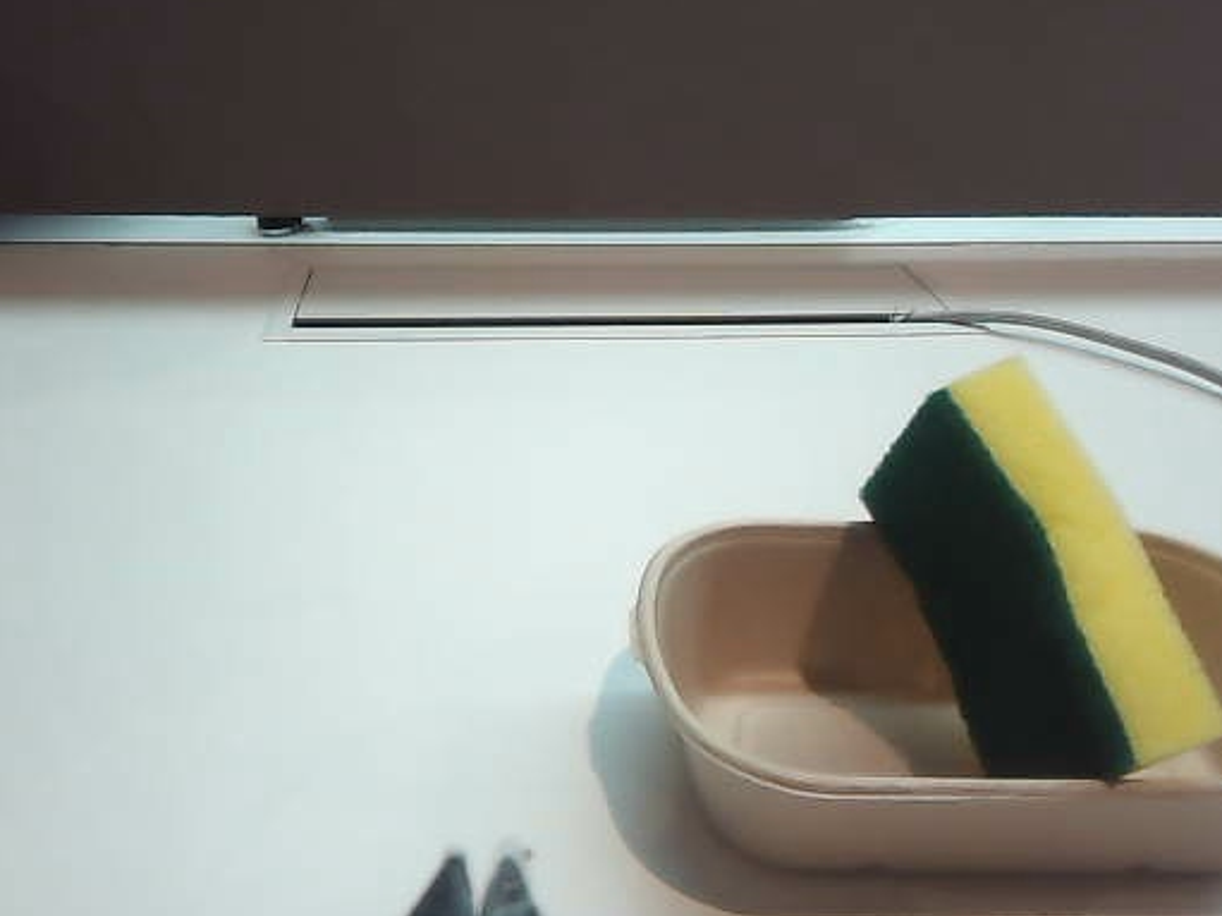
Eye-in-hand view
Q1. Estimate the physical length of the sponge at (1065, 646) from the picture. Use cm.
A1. About 10.1 centimeters.

